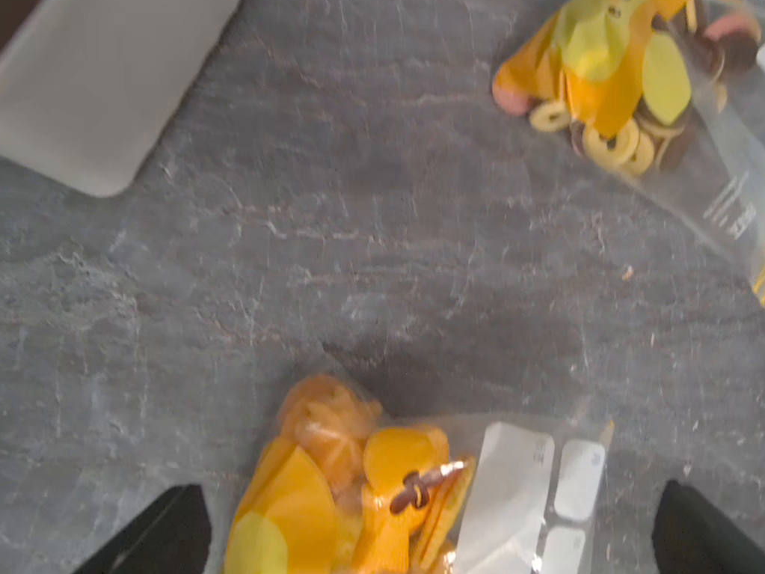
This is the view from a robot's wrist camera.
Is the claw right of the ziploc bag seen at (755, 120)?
no

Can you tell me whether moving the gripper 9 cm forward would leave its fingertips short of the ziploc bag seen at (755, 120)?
yes

